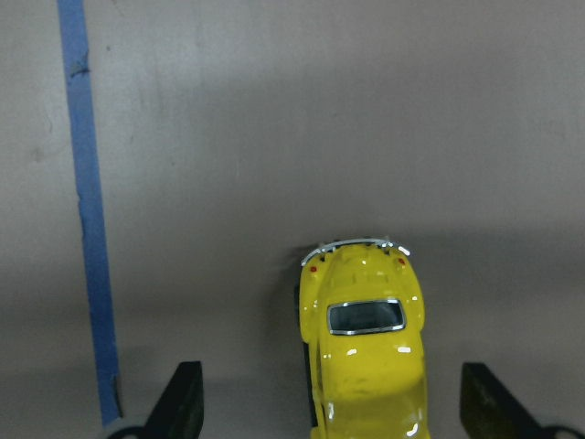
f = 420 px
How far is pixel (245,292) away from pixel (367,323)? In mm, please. 57
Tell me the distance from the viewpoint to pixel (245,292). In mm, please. 179
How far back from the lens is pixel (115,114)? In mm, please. 172
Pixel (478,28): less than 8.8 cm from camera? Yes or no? No
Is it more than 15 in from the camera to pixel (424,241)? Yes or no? No
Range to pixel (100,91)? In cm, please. 17.1
